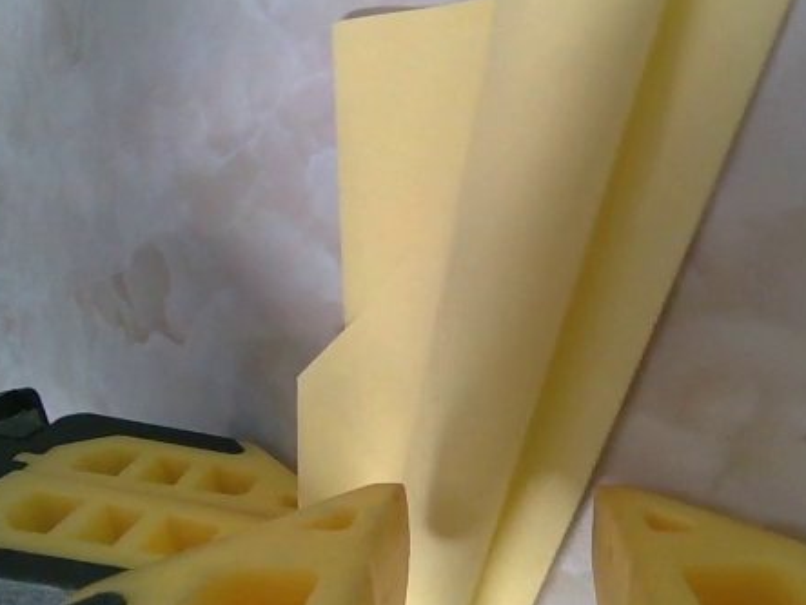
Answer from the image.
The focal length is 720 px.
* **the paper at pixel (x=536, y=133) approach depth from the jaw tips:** 0.6 in
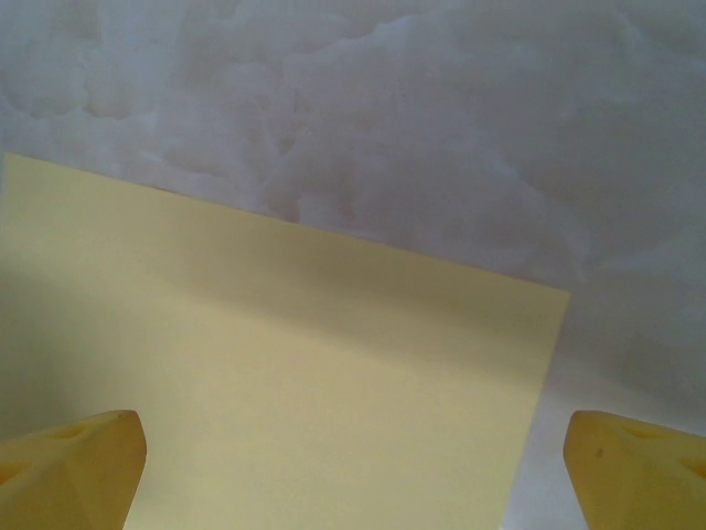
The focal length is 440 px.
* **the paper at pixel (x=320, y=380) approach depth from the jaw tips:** 1.4 in
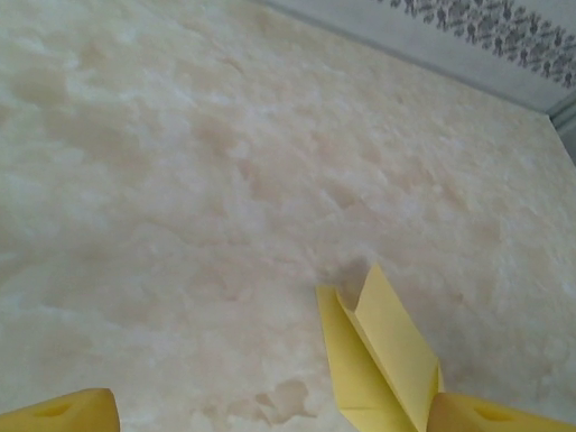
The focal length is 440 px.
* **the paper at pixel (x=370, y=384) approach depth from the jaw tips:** 7.1 in
